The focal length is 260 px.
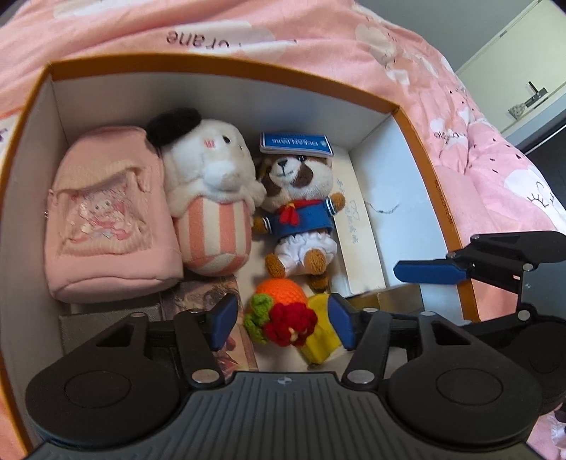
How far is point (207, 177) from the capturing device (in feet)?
0.476

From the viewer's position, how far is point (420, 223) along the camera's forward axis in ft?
0.670

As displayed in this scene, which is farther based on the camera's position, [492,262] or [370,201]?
[370,201]

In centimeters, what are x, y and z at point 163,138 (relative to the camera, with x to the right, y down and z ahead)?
(-7.5, -5.9, 14.2)

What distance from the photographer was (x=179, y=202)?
0.485 ft

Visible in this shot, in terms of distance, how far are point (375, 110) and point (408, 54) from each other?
734 millimetres

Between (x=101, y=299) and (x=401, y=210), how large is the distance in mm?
240

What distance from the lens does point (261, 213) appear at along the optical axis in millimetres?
216

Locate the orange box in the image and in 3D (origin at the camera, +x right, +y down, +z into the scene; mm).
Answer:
(415, 141), at (115, -80, 198)

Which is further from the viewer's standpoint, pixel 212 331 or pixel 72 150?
pixel 72 150

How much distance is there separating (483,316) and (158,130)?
0.353 m

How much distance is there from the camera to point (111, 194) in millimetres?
124

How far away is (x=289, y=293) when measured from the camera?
16.8 cm

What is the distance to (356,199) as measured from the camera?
24.5 cm

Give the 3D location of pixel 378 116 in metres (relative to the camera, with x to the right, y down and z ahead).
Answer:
(0.088, -0.109, 0.215)

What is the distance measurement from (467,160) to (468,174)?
10.1 centimetres

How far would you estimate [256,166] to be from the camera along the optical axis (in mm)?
212

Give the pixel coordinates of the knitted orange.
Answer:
(283, 311)

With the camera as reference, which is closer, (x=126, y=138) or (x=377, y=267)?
(x=126, y=138)
